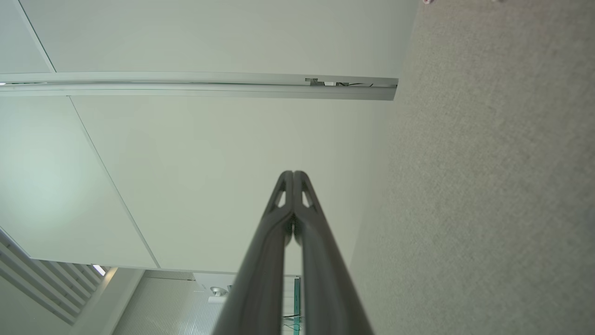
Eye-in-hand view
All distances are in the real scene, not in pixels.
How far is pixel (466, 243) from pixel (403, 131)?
Between pixel (466, 243) and pixel (403, 131), the distance is 6.8 inches.
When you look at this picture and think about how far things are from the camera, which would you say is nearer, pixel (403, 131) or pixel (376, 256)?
In the comparison between pixel (403, 131) and pixel (376, 256), the closer to the camera is pixel (403, 131).
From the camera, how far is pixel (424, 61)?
The distance between the lens and pixel (424, 61) is 10.7 inches.
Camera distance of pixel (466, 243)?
The picture puts pixel (466, 243) at a depth of 7.3 inches.
